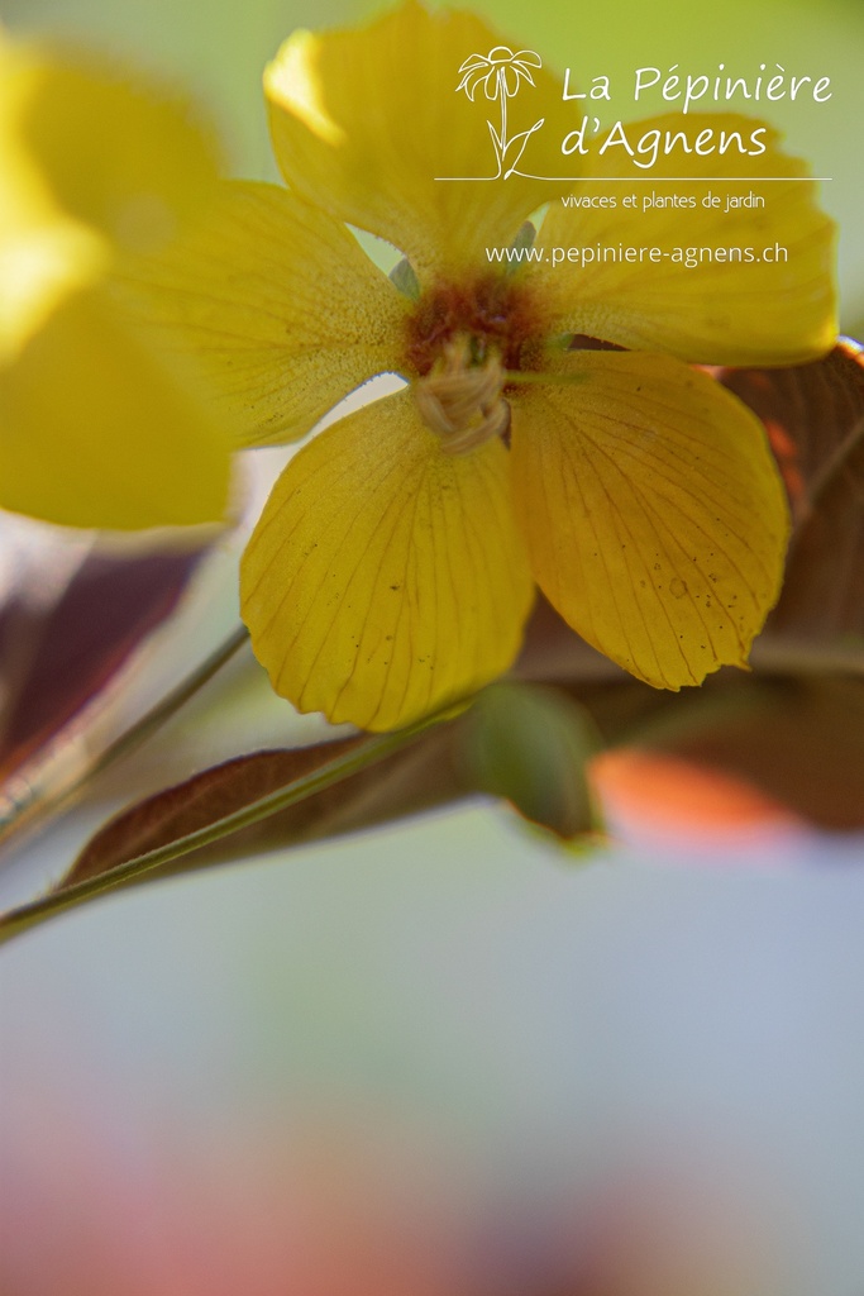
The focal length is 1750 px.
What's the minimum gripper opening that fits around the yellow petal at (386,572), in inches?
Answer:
About 0.4 in.
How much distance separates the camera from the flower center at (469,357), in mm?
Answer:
Roughly 58 mm.
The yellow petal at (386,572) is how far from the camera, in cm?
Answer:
I'd say 5.9 cm.
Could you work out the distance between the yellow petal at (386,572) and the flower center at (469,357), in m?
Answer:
My estimate is 0.008 m.
